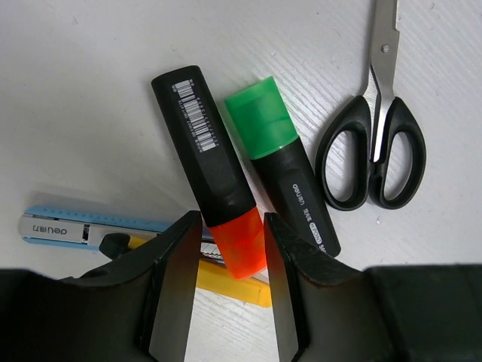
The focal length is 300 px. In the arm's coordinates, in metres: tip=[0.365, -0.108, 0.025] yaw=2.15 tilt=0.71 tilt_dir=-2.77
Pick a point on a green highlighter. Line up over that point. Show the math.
Green highlighter: pixel (258, 111)
Where the gripper would land: (231, 217)
Offset right in the image ≈ 0.012 m
Offset up in the image ≈ 0.052 m
Image right, in the arm's axes = (cos(yaw), sin(yaw)) = (cos(2.15), sin(2.15)) = (-0.547, 0.837)
Image up, in the arm's axes = (-sin(yaw), cos(yaw)) = (-0.837, -0.547)
Move = offset right × image right + offset up × image up = 0.012 × (-0.547, 0.837) + 0.052 × (-0.837, -0.547) = (-0.050, -0.018) m
New position = tip + move = (0.365, -0.108) + (-0.050, -0.018) = (0.315, -0.126) m
Length of the move = √((-0.050)² + (-0.018)²) = 0.053 m
Lined up already (within 0.02 m)? 0.053 ≥ 0.02, so no
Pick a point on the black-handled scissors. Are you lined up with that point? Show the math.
Black-handled scissors: pixel (394, 118)
Where the gripper would land: (231, 217)
Offset right in the image ≈ 0.088 m
Offset up in the image ≈ 0.049 m
Image right, in the arm's axes = (cos(yaw), sin(yaw)) = (cos(2.15), sin(2.15)) = (-0.547, 0.837)
Image up, in the arm's axes = (-sin(yaw), cos(yaw)) = (-0.837, -0.547)
Move = offset right × image right + offset up × image up = 0.088 × (-0.547, 0.837) + 0.049 × (-0.837, -0.547) = (-0.089, 0.047) m
New position = tip + move = (0.365, -0.108) + (-0.089, 0.047) = (0.276, -0.061) m
Length of the move = √((-0.089)² + 0.047²) = 0.101 m
Lined up (within 0.02 m)? 0.101 ≥ 0.02, so no
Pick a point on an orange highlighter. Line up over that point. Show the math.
Orange highlighter: pixel (203, 145)
Where the gripper would land: (231, 217)
Offset right in the image ≈ -0.013 m
Offset up in the image ≈ 0.036 m
Image right, in the arm's axes = (cos(yaw), sin(yaw)) = (cos(2.15), sin(2.15)) = (-0.547, 0.837)
Image up, in the arm's axes = (-sin(yaw), cos(yaw)) = (-0.837, -0.547)
Move = offset right × image right + offset up × image up = -0.013 × (-0.547, 0.837) + 0.036 × (-0.837, -0.547) = (-0.023, -0.031) m
New position = tip + move = (0.365, -0.108) + (-0.023, -0.031) = (0.342, -0.139) m
Length of the move = √((-0.023)² + (-0.031)²) = 0.039 m
Lined up already (within 0.02 m)? 0.039 ≥ 0.02, so no
